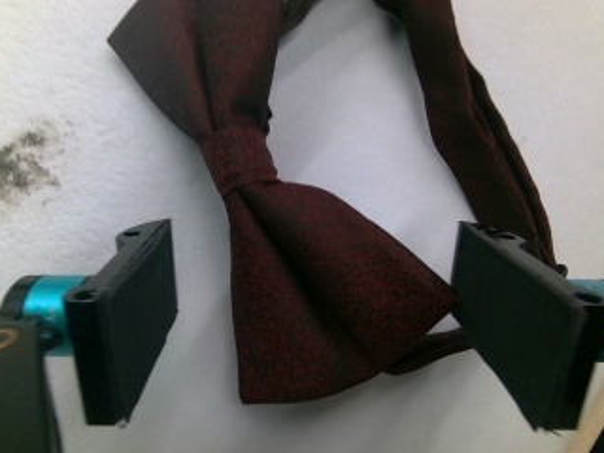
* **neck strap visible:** Yes
